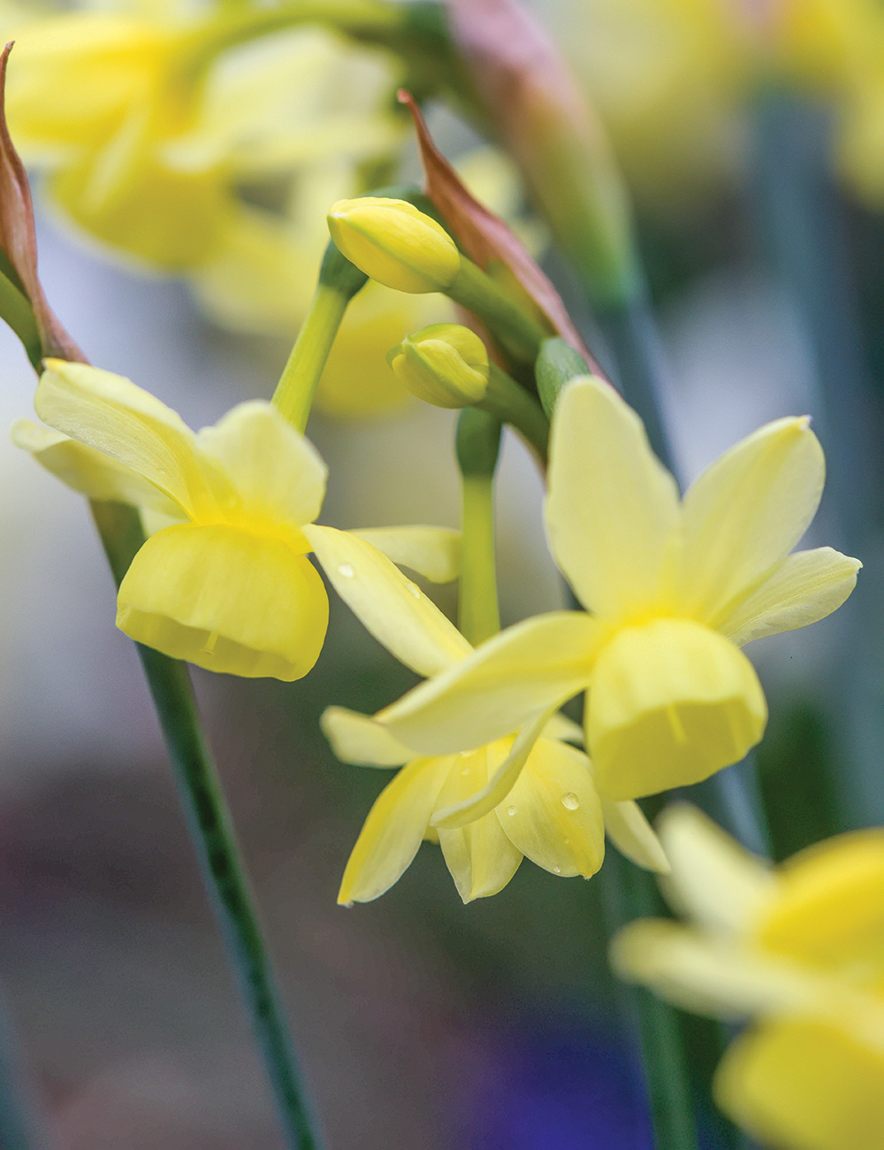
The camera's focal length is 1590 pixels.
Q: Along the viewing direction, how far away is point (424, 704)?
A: Approx. 14.1 cm
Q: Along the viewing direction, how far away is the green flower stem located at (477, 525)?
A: Approx. 18.2 cm
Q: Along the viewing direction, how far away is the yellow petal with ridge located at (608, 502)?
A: Approx. 15.0 cm
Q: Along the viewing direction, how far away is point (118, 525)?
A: Approx. 17.6 cm
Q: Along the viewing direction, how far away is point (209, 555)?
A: Approx. 16.3 cm
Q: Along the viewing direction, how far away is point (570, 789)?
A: Approx. 16.7 cm
